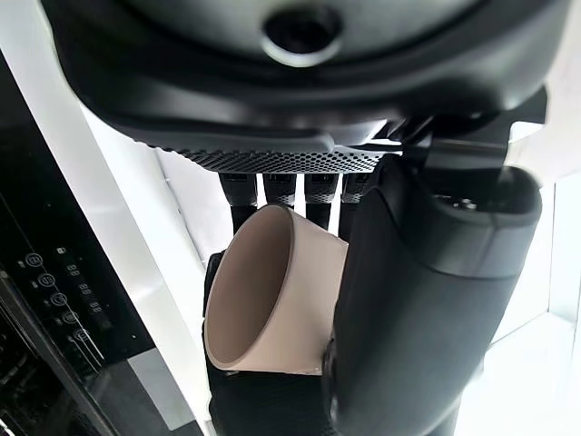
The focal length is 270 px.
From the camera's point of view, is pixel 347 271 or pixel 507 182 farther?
pixel 347 271

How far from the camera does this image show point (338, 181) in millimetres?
138

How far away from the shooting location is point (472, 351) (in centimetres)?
6.6

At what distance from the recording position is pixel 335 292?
4.11 inches

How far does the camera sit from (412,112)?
50mm

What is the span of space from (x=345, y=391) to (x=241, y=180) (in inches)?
3.80

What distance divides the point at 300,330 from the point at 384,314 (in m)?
0.042

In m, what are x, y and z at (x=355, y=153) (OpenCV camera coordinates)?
(0.017, -0.024, 0.088)

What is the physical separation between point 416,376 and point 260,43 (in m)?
0.079

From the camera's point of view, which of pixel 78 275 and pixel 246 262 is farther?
pixel 78 275

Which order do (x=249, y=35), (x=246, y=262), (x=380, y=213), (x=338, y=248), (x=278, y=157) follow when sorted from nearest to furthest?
(x=249, y=35), (x=380, y=213), (x=278, y=157), (x=338, y=248), (x=246, y=262)

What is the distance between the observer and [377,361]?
70 mm

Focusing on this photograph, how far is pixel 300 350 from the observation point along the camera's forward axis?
99 mm

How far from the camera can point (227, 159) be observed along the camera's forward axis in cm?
8.9

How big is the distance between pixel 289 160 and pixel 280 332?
58 millimetres

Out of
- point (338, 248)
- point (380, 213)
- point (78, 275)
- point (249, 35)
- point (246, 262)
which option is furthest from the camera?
point (78, 275)

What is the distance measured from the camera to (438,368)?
68mm

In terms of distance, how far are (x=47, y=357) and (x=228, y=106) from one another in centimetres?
43.5

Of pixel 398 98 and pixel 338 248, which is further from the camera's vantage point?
pixel 338 248

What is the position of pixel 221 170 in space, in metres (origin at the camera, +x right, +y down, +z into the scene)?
(-0.030, -0.022, 0.100)

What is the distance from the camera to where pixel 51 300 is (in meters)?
0.310

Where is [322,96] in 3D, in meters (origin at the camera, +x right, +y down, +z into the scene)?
(0.003, -0.023, 0.048)
